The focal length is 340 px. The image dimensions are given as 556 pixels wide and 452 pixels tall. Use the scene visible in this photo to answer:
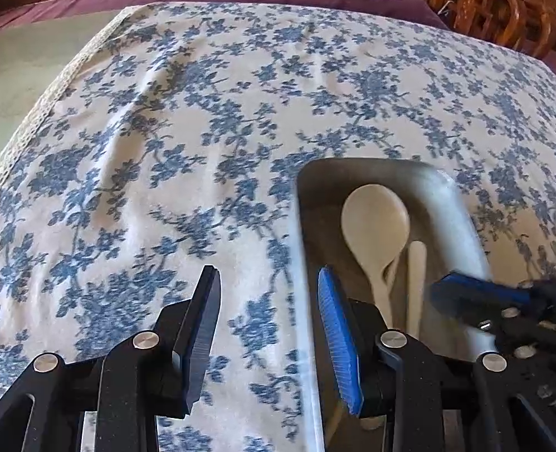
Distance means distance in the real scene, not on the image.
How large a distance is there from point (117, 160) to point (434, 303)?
28.0cm

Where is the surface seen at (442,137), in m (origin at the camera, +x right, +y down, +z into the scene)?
(0.189, -0.097, 0.350)

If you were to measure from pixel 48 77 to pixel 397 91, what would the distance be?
0.49m

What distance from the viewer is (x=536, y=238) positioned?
27.4 centimetres

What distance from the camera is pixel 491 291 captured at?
14.3 cm

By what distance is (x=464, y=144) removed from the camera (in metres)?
0.35

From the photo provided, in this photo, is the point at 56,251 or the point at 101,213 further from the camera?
the point at 101,213

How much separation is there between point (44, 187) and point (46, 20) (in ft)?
1.84

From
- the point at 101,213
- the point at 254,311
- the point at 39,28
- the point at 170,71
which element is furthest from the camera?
the point at 39,28

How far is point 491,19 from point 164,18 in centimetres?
86.6

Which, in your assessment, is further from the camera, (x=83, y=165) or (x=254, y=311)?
(x=83, y=165)

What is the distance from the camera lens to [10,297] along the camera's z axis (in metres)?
0.20

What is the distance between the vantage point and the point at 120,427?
54mm

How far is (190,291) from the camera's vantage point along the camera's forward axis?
22.8 cm

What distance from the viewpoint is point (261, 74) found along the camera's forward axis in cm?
39.2

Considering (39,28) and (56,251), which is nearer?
(56,251)

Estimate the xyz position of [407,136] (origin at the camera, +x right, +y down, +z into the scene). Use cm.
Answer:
(14.1, -9.4, 34.3)

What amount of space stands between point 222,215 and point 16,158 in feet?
0.80

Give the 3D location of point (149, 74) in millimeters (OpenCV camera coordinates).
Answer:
(-160, -185, 374)

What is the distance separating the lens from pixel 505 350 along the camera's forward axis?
0.345ft

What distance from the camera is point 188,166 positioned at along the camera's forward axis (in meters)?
0.29

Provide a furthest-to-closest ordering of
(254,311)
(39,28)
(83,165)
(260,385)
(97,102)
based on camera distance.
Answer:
1. (39,28)
2. (97,102)
3. (83,165)
4. (254,311)
5. (260,385)

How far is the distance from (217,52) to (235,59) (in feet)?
0.12
